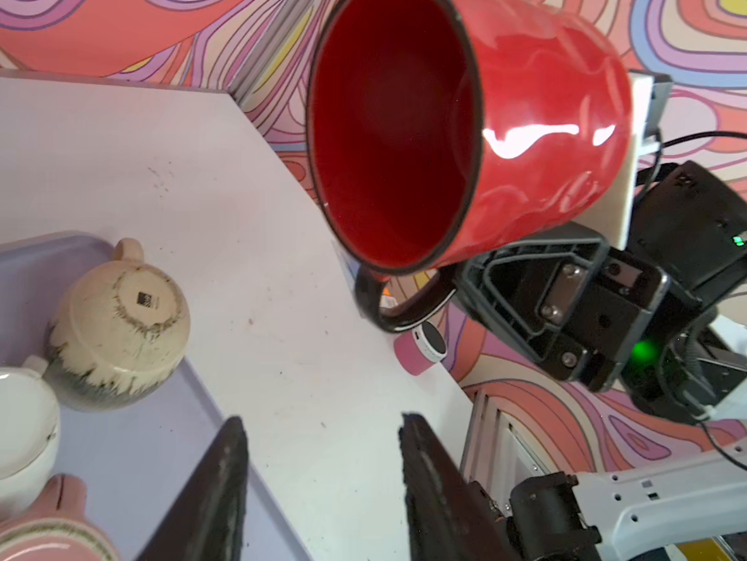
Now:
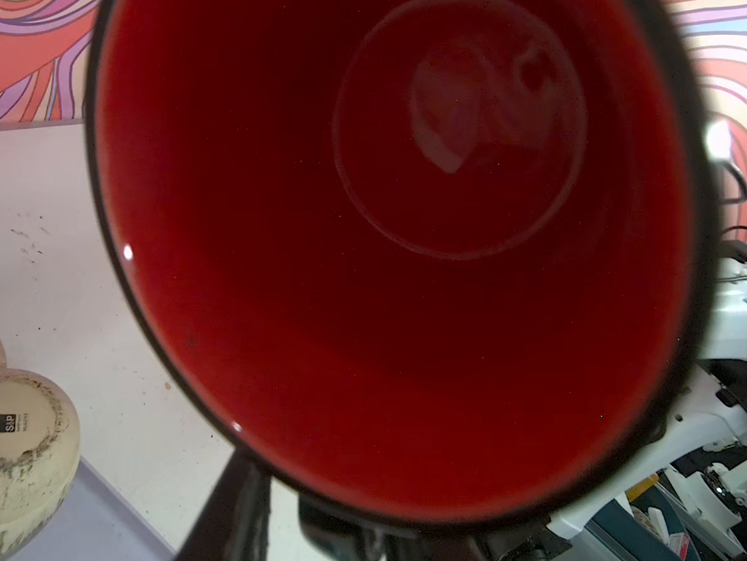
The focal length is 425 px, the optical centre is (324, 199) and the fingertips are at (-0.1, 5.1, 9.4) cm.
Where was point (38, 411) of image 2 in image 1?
[166, 298]
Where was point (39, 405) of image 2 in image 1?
[167, 294]
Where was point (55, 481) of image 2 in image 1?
[171, 354]
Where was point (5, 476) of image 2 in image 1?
[141, 335]
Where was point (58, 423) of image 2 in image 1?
[178, 311]
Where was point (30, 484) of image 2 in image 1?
[156, 348]
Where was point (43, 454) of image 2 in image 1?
[166, 329]
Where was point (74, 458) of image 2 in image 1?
[184, 346]
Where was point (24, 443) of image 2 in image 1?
[155, 317]
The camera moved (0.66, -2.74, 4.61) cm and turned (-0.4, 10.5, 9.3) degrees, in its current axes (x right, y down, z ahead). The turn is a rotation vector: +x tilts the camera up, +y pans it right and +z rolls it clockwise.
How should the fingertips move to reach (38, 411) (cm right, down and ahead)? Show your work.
Same point in image 1: (166, 298)
Lens distortion: small, but non-square pixels can throw off triangulation
Depth ≈ 26.2 cm
Right of the camera ≈ -17.7 cm
Down from the camera ≈ 12.2 cm
Offset = (right, down, depth) − fingertips = (-17.7, 12.2, 26.2) − (-0.1, 5.1, 9.4) = (-17.6, 7.1, 16.8) cm
Would the fingertips close on that exact spot? no
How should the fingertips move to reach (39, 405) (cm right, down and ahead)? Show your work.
Same point in image 1: (167, 294)
Lens distortion: small, but non-square pixels can throw off triangulation
Depth ≈ 26.5 cm
Right of the camera ≈ -17.9 cm
Down from the camera ≈ 12.1 cm
Offset = (right, down, depth) − fingertips = (-17.9, 12.1, 26.5) − (-0.1, 5.1, 9.4) = (-17.8, 7.0, 17.1) cm
Would the fingertips close on that exact spot? no
